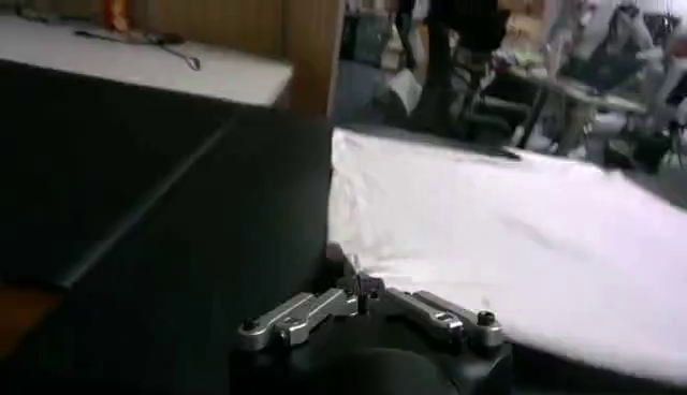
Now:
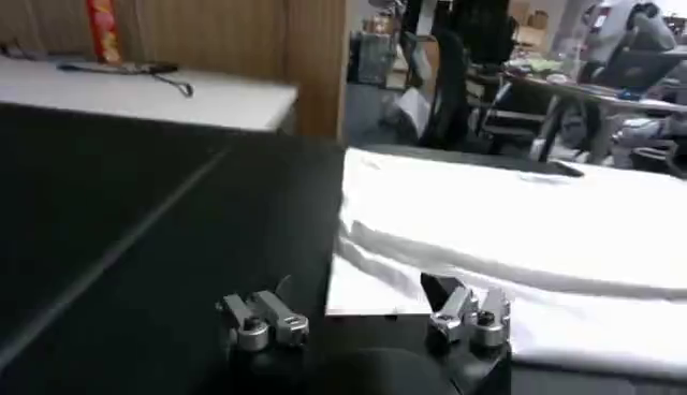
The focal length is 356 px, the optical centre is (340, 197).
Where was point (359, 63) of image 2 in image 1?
[355, 41]
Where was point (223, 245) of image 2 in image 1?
[236, 189]
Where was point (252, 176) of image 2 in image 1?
[255, 142]
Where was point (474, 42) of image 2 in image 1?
[464, 30]
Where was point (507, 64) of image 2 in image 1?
[494, 54]
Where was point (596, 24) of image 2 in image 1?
[582, 20]
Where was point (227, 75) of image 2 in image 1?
[228, 50]
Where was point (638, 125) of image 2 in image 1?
[606, 120]
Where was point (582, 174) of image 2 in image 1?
[521, 161]
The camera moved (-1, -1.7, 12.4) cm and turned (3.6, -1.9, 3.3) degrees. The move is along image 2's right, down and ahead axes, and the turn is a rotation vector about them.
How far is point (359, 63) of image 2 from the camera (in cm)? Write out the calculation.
Match in image 1: (355, 41)
Lens distortion: small
Corrected for the turn = (355, 41) rotated by (-3.6, 1.9, -3.3) degrees = (358, 66)
Shift in y = 66 - 63 = 3 px, too small to triangulate
Depth ≈ 627.9 cm
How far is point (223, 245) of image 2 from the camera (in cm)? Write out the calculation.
Match in image 1: (236, 189)
Lens distortion: small
Corrected for the turn = (236, 189) rotated by (-3.6, 1.9, -3.3) degrees = (249, 217)
Shift in y = 217 - 245 = -28 px
Pixels from centre = 217 - 197 = 20 px
Depth = (focal length * move down - pixels from centre * move ahead) / shift = (356 * (-1.7) - 20 * 12.4) / (-28) = (-605.2 - 248) / (-28) = -853.2 / (-28) = 30.5 cm
